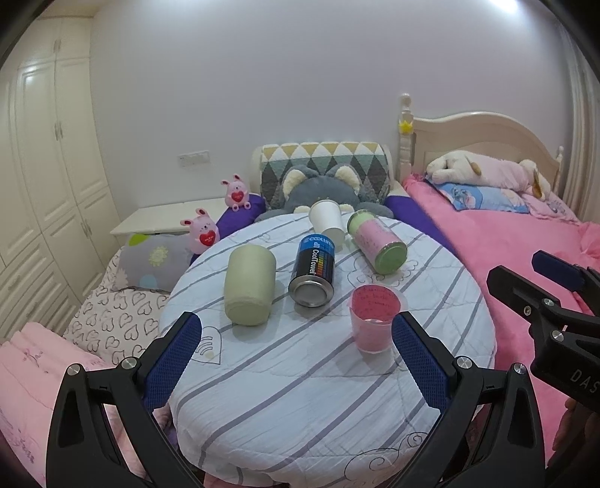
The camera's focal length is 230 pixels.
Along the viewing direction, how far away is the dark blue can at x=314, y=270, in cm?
Along the camera's viewing axis, the dark blue can at x=314, y=270 is 31 cm out.
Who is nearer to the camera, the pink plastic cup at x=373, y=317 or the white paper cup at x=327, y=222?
Checking the pink plastic cup at x=373, y=317 against the white paper cup at x=327, y=222, the one with less depth is the pink plastic cup.
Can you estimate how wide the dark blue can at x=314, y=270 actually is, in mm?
The dark blue can at x=314, y=270 has a width of 58 mm.
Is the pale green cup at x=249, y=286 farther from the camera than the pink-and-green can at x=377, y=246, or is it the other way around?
Comparing how far the pale green cup at x=249, y=286 and the pink-and-green can at x=377, y=246 are from the camera, the farther is the pink-and-green can.
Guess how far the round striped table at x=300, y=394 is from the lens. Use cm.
The round striped table at x=300, y=394 appears at a camera distance of 22 cm.
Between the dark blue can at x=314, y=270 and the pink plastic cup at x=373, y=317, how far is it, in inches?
The vector from the pink plastic cup at x=373, y=317 to the dark blue can at x=314, y=270 has a length of 4 in.
